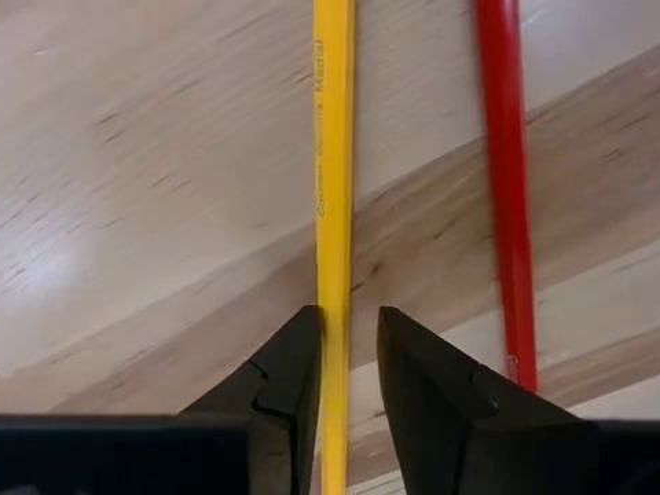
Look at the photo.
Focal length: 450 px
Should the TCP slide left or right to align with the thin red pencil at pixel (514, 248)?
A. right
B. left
A. right
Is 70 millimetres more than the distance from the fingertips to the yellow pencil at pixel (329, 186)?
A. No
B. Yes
B. Yes
